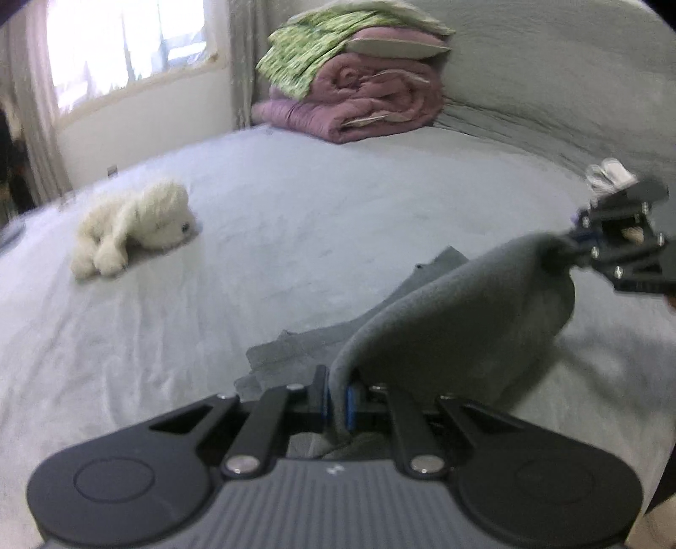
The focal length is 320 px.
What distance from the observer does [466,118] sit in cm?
91.0

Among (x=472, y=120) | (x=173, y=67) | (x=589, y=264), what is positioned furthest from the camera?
(x=173, y=67)

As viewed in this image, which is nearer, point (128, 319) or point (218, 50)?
point (128, 319)

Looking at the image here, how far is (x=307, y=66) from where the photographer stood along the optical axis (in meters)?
0.838

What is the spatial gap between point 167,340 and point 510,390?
0.363m

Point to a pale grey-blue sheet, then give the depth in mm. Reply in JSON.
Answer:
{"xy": [296, 219], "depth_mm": 519}

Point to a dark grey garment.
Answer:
(456, 321)

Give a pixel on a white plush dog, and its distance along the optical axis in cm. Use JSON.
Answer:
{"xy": [135, 224], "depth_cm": 44.0}

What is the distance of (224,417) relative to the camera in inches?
2.85

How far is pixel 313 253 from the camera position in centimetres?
43.6

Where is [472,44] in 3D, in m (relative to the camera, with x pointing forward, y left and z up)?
(0.772, -0.489, 0.892)

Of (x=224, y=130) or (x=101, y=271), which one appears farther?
(x=224, y=130)

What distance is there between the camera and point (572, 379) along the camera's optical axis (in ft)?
0.770

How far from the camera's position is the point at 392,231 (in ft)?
1.520

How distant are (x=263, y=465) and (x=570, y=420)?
27.9 cm

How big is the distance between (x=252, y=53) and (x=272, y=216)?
2010mm

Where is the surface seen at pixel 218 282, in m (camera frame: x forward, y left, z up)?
(0.405, 0.156, 0.017)

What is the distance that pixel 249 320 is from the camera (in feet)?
1.126

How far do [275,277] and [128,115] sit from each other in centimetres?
241.0

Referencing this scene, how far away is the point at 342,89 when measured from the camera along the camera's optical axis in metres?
0.851
